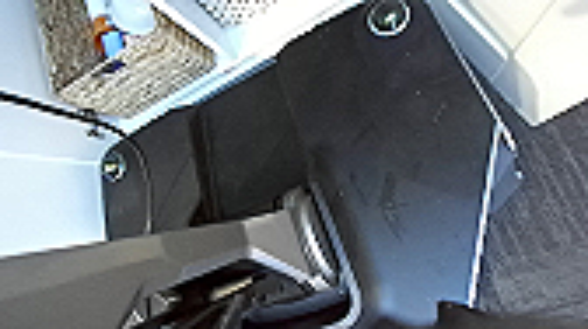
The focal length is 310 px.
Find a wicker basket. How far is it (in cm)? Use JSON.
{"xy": [113, 85], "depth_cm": 67.1}
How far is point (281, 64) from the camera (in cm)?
49.0
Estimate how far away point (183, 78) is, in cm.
74.1
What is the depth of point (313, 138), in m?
0.441
